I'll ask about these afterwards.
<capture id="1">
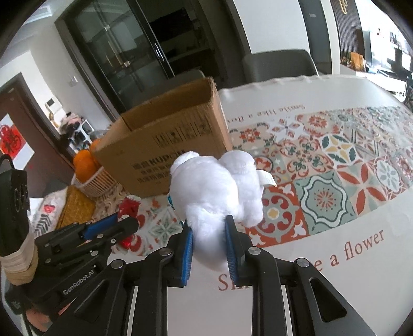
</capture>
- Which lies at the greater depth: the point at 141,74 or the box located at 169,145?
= point at 141,74
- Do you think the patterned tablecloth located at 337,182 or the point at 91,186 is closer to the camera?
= patterned tablecloth located at 337,182
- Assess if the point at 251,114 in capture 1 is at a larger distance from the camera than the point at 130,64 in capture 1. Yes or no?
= No
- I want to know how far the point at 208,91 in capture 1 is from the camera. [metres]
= 0.30
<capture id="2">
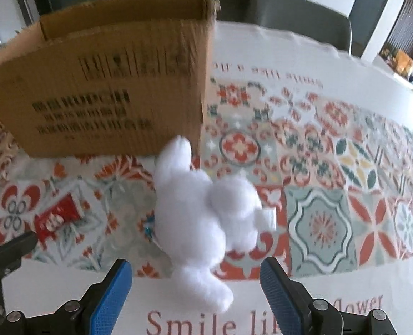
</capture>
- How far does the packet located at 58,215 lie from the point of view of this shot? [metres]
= 0.18
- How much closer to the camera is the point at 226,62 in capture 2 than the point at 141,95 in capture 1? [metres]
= 0.28
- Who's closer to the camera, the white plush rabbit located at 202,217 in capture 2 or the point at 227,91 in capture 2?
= white plush rabbit located at 202,217 in capture 2
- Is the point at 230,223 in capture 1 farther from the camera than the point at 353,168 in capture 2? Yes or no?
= No
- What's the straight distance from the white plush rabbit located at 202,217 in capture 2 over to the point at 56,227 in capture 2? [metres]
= 0.16
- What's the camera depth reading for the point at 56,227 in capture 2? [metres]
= 0.18
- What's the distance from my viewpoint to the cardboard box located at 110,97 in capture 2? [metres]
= 0.16
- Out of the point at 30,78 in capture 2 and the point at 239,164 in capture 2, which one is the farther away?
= point at 239,164 in capture 2
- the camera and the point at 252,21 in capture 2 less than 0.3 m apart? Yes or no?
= No
